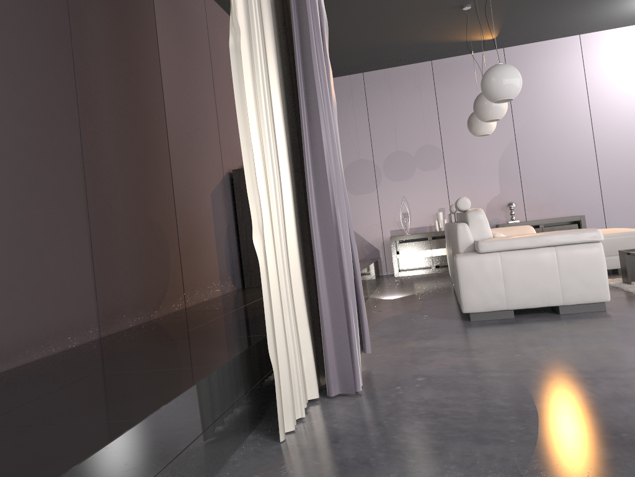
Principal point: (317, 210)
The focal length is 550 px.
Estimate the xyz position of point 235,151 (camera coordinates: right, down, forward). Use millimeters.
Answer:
(-783, -572, 5235)

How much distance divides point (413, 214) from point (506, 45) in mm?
2668

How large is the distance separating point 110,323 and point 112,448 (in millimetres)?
1866

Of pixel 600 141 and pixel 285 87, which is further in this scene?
pixel 600 141

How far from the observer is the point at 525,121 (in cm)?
764

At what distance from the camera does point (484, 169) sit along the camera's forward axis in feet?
25.4

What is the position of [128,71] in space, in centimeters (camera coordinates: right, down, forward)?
(-119, -88, 346)

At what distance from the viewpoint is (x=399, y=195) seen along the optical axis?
7.99m

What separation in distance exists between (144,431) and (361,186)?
690 centimetres

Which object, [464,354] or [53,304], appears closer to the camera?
[53,304]

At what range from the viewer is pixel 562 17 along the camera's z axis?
674cm

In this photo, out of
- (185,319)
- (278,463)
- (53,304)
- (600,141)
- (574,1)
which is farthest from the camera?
(600,141)

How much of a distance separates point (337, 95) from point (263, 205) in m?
6.42

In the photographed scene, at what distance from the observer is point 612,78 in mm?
7416

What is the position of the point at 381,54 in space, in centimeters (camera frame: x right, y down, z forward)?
(86, -210, 736)

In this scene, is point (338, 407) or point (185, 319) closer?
point (338, 407)

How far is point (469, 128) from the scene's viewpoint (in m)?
5.96

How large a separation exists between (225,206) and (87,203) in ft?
6.42

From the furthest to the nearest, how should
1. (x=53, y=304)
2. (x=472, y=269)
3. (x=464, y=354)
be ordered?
(x=472, y=269) > (x=464, y=354) > (x=53, y=304)

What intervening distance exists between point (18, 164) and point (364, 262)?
4.76 metres

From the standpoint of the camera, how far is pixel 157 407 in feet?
4.72

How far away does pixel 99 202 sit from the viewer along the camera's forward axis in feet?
9.82

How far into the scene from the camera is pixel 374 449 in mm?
1756
